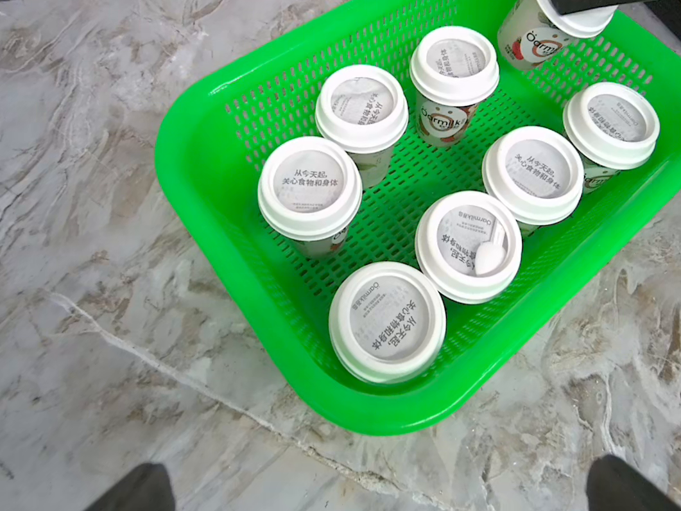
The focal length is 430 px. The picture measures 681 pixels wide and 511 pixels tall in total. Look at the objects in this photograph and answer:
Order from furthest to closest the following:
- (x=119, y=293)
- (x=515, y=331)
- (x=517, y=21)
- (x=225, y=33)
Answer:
(x=225, y=33) → (x=119, y=293) → (x=517, y=21) → (x=515, y=331)

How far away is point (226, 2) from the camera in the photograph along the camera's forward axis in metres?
0.48

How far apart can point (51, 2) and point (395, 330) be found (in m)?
0.51

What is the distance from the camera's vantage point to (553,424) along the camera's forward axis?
1.014ft

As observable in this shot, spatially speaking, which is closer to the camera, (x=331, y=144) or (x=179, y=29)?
(x=331, y=144)

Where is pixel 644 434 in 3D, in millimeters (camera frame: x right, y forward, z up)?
(224, 303, -123)

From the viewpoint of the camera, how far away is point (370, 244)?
0.36m

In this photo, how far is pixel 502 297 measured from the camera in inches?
11.79

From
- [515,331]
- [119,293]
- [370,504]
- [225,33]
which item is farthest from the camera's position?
[225,33]

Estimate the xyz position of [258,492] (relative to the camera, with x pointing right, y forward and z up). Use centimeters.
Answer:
(-5.2, 30.1, -14.7)

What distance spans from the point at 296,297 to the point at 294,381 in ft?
0.38

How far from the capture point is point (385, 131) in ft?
1.02

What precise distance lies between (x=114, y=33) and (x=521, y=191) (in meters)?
0.44

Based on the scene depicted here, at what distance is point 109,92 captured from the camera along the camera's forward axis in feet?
1.43

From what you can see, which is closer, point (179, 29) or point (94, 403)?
point (94, 403)

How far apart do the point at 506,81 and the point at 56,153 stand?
1.425 feet

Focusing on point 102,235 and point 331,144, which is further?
point 102,235

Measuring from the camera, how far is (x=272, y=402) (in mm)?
322

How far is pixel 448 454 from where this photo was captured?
0.30 metres

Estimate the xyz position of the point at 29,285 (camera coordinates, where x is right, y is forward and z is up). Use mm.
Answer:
(-240, 361, -21)

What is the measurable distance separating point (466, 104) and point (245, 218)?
20.1cm

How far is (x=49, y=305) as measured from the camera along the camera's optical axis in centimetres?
35.5

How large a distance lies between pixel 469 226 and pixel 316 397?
0.14m
